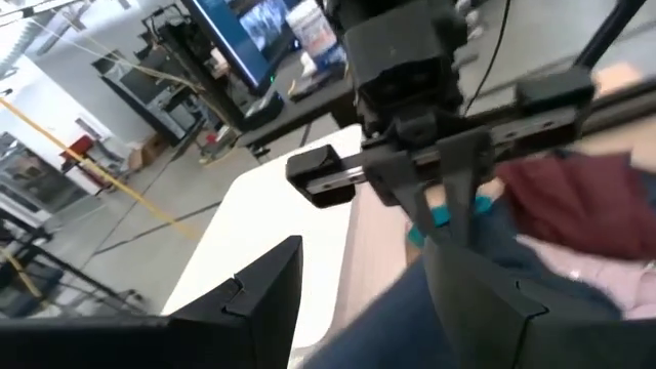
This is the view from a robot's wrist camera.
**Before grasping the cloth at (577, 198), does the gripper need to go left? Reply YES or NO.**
NO.

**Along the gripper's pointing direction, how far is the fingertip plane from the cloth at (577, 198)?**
About 0.303 meters.

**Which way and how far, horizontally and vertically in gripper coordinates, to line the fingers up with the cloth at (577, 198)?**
0.311 meters to the right; 0.104 meters down.

